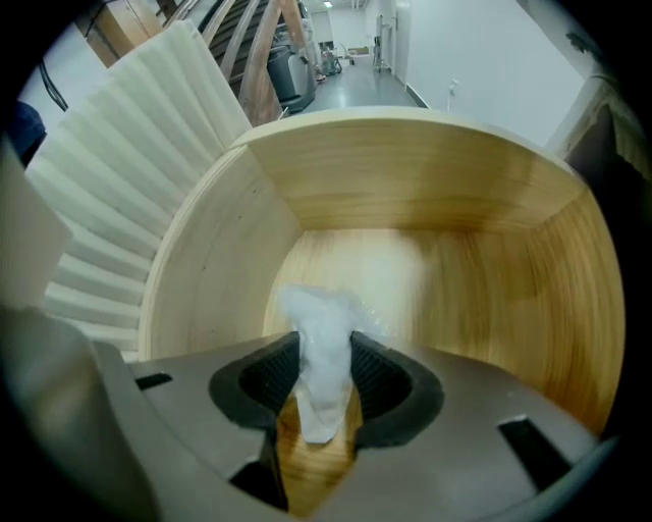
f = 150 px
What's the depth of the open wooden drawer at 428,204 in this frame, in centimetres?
I'd say 9.9 cm.
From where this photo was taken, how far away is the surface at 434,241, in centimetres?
The depth is 12.3 cm.
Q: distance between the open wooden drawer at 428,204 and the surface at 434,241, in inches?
My estimate is 1.6 in.
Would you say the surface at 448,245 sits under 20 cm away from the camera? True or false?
true
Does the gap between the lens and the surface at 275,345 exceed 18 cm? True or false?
false
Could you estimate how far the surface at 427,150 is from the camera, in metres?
I'd say 0.061 m.
